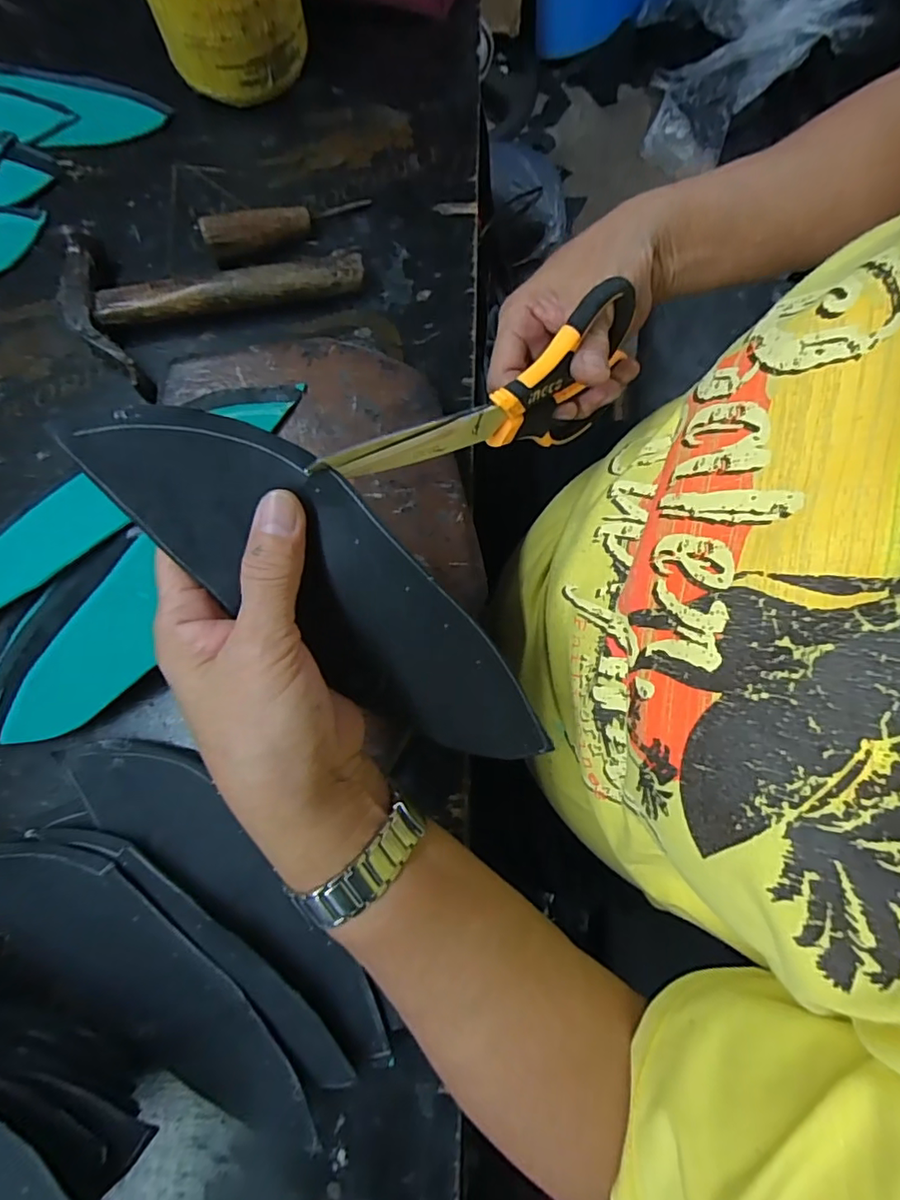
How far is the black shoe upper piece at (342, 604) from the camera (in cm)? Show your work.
Edges: (139, 408), (511, 760)
Actual size ≈ 20.8 cm
Apparent size = √((511 − 139)² + (760 − 408)²) = 512 px
Focal length ≈ 540 px
Depth = focal length × actual size ÷ apparent size = 540 × 20.8 ÷ 512 = 21.9 cm
